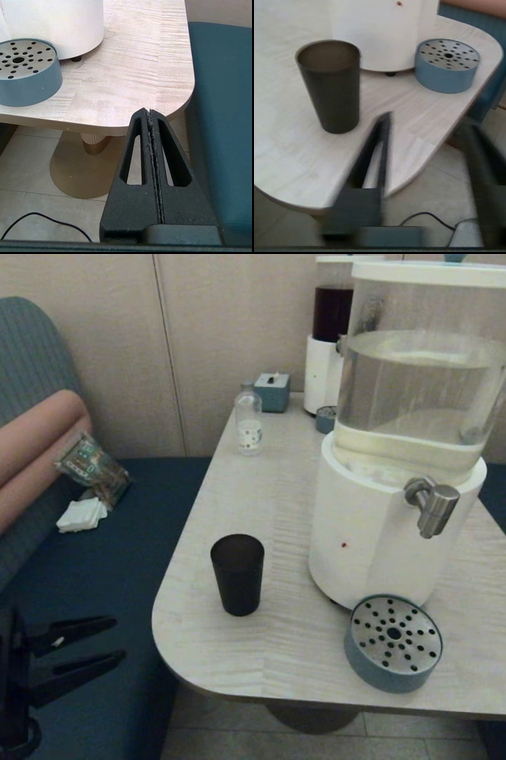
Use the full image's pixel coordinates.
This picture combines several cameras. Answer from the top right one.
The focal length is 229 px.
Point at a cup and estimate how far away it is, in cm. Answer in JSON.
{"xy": [330, 86], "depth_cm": 28.2}
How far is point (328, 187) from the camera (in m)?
0.294
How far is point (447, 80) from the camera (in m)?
0.422
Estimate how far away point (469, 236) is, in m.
0.828
